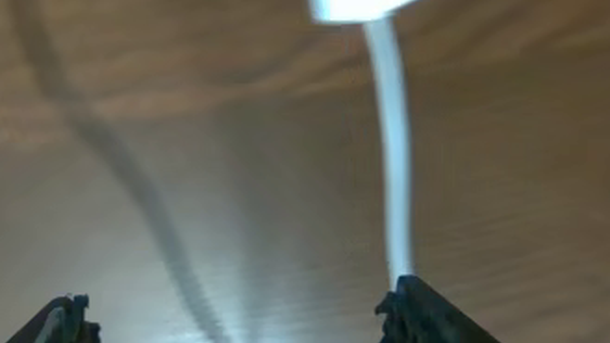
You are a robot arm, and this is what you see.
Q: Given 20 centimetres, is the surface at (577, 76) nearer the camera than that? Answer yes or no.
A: No
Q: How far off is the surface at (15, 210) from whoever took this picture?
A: About 38 centimetres
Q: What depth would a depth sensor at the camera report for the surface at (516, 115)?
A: About 38 centimetres
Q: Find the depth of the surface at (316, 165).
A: About 38 centimetres
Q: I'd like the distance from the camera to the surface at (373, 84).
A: About 38 centimetres
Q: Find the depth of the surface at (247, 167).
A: About 38 centimetres
